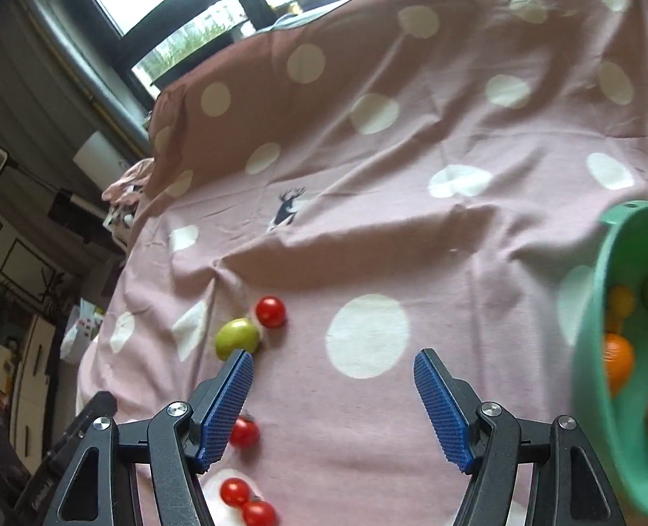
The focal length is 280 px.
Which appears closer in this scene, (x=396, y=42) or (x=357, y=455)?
(x=357, y=455)

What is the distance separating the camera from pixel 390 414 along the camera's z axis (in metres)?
0.175

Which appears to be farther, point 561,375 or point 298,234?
point 298,234

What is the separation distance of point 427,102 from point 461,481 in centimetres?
40.6

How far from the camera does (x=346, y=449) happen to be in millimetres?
172

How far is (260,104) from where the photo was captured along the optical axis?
0.441m

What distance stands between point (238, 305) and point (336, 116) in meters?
0.294

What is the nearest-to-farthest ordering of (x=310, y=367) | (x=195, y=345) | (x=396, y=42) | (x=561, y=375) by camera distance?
(x=561, y=375)
(x=310, y=367)
(x=195, y=345)
(x=396, y=42)

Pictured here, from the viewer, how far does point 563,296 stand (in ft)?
0.510

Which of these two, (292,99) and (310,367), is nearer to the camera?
(310,367)

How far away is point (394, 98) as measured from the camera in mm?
344

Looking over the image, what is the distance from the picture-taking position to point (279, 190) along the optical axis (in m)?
0.375

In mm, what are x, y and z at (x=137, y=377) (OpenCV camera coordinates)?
(-245, 145, 290)

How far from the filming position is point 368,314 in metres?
0.229

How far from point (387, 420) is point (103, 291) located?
1.834m

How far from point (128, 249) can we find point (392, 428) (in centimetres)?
59.9

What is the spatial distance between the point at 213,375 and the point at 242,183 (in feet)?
0.981

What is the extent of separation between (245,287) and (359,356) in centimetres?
14.3

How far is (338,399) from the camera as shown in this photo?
0.198 meters

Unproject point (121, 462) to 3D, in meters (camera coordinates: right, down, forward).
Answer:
(-0.064, 0.060, 0.054)

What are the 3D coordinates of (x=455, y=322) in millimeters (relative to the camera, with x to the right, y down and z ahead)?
(96, 43, 189)

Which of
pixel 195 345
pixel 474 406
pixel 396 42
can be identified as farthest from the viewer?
pixel 396 42

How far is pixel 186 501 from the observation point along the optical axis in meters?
0.039
